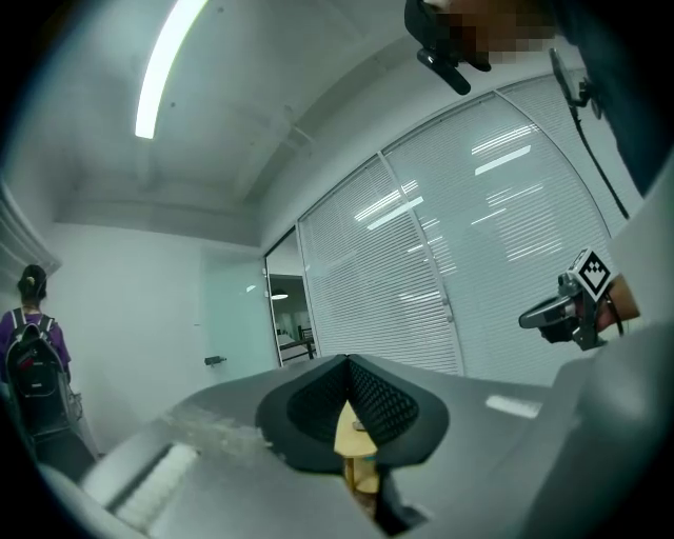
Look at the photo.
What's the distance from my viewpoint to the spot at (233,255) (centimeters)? Its depth is about 185.1 centimeters.
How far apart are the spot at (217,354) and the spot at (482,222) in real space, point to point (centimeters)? Just about 246.1 centimeters.
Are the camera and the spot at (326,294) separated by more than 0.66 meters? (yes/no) Yes
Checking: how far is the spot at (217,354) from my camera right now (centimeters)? I'd estimate 134.1 centimeters.
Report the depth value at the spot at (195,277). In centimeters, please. Approximately 143.2 centimeters.
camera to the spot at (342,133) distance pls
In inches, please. That's 50.7 inches.
